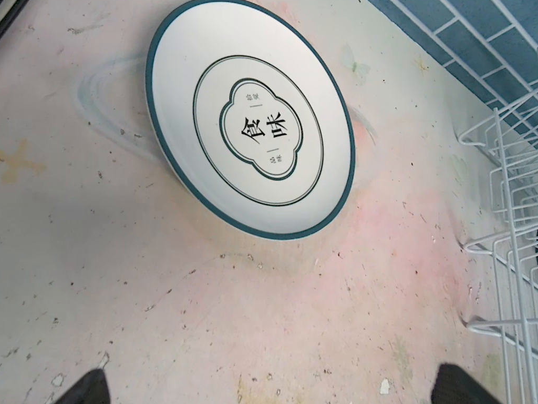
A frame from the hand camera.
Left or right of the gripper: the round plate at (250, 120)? left
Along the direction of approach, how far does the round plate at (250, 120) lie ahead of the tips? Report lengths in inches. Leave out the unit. 8.1
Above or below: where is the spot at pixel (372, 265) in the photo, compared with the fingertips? above
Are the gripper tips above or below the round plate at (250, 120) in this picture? below
